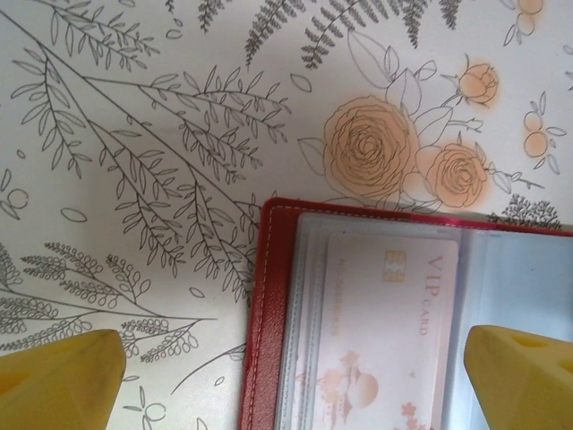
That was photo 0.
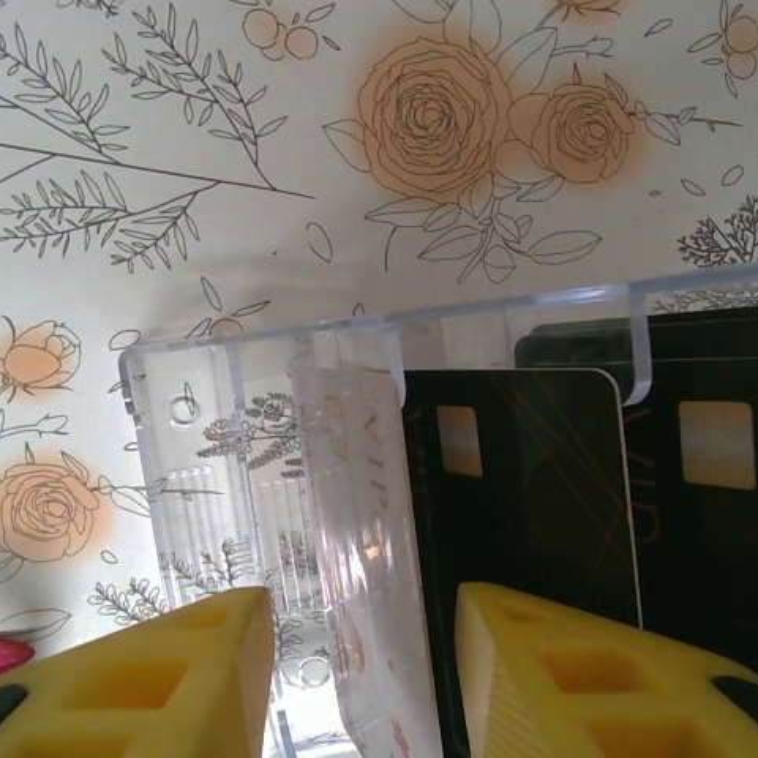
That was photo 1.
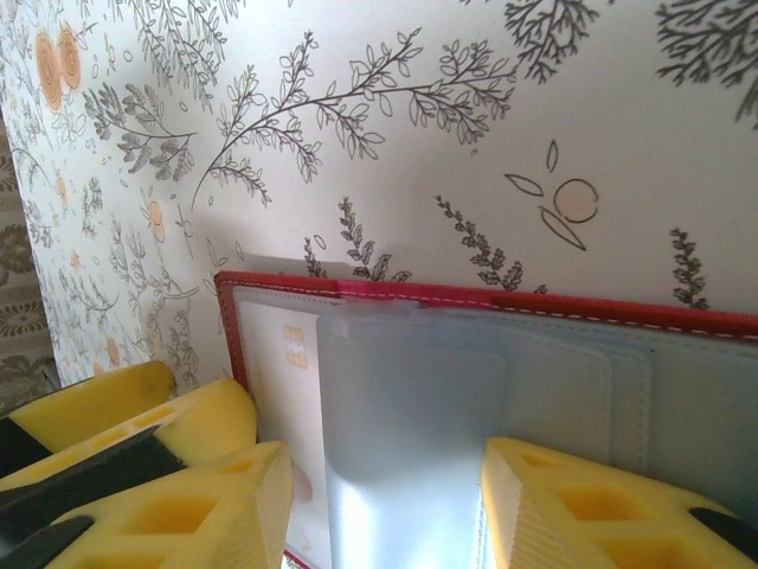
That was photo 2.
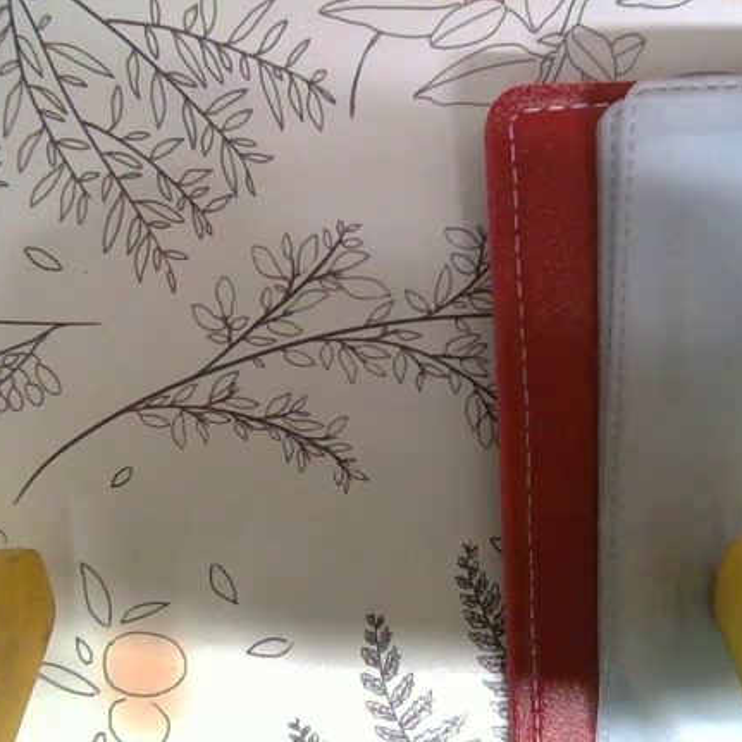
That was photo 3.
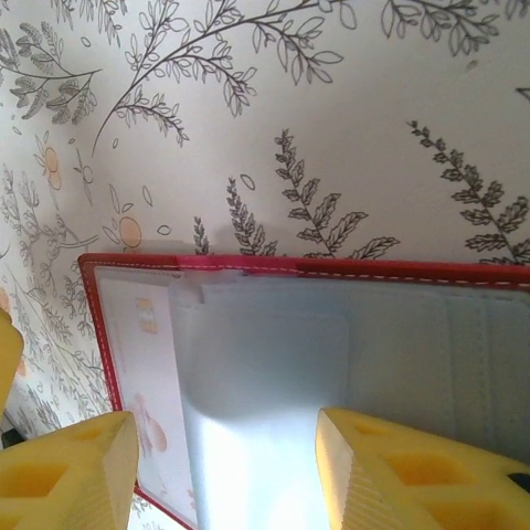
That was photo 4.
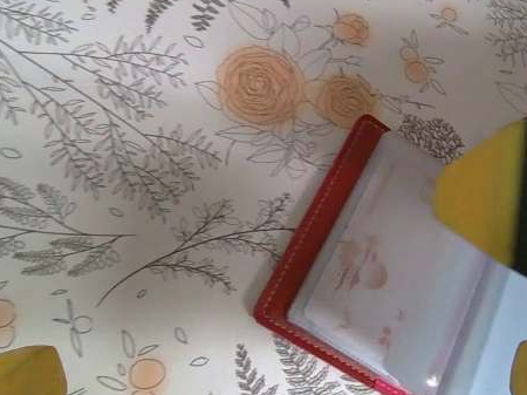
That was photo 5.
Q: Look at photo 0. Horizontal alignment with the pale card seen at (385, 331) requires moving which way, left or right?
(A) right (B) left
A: (A)
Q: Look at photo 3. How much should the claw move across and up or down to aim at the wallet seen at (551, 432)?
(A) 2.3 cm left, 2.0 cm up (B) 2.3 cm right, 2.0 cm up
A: (B)
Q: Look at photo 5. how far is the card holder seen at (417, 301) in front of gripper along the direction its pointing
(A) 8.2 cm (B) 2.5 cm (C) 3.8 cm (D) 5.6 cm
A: (A)
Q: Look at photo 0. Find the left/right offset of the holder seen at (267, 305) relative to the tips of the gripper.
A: 1.0 cm left.
